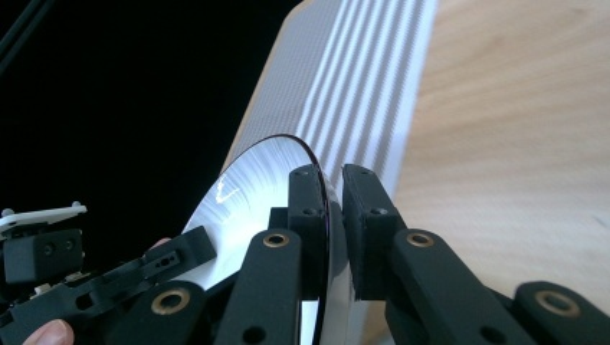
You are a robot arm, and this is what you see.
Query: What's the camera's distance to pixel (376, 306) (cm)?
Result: 19.4 centimetres
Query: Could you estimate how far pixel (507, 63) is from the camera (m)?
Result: 0.199 metres
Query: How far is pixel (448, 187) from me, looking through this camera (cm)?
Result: 19.3 centimetres
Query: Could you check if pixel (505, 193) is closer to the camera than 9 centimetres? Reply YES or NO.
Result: NO
